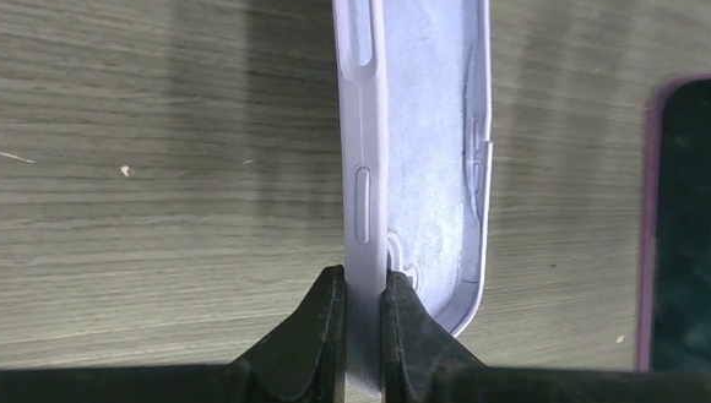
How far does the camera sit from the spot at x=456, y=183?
6.8 in
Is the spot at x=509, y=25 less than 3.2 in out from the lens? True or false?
False
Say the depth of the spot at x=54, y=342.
6.5 in
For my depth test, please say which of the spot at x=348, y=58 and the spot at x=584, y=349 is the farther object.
The spot at x=584, y=349
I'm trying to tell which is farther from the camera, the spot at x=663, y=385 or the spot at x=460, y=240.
The spot at x=460, y=240
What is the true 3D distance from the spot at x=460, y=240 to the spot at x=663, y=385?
5.9 in
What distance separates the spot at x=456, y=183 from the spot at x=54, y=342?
5.4 in
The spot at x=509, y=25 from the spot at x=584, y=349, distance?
8.1 in
